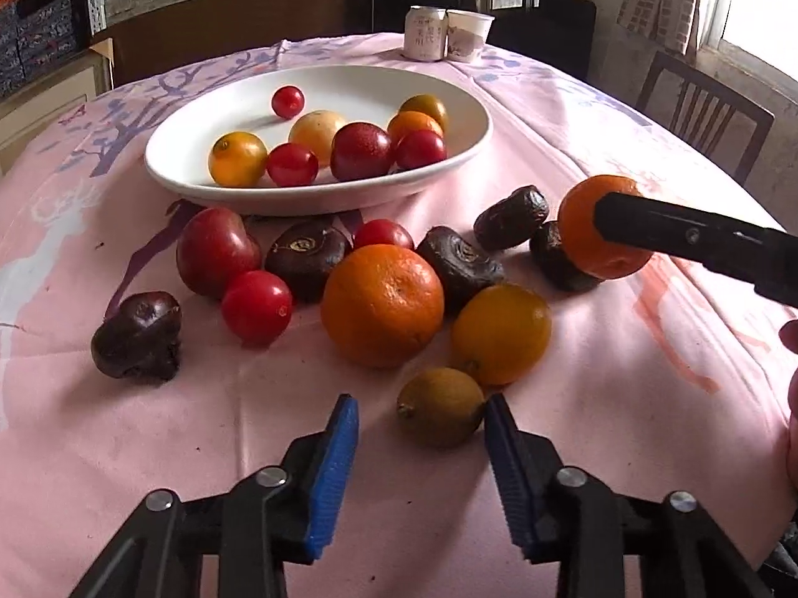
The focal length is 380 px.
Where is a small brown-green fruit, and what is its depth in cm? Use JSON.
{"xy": [441, 407], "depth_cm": 11.6}
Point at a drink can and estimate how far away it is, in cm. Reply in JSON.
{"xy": [426, 33], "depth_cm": 46.7}
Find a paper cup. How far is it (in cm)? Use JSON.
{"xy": [467, 35], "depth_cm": 47.5}
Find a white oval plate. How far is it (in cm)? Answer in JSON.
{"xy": [313, 200], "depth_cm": 17.6}
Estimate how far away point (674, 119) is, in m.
0.727
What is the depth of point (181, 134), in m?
0.236
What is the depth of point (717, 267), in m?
0.100
